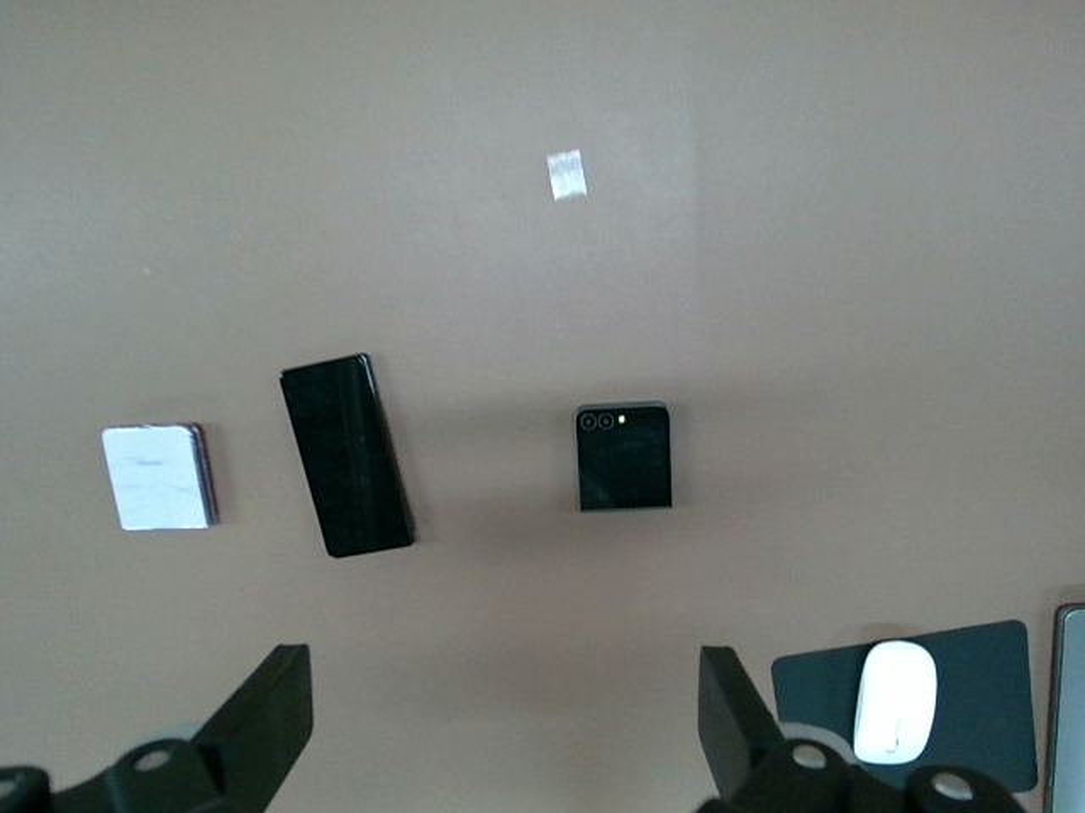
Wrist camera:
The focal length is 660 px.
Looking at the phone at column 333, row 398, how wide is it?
2.9 in wide.
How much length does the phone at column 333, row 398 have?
close to 6.2 in
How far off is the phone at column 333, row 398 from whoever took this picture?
The camera is 20.0 in from the phone at column 333, row 398.
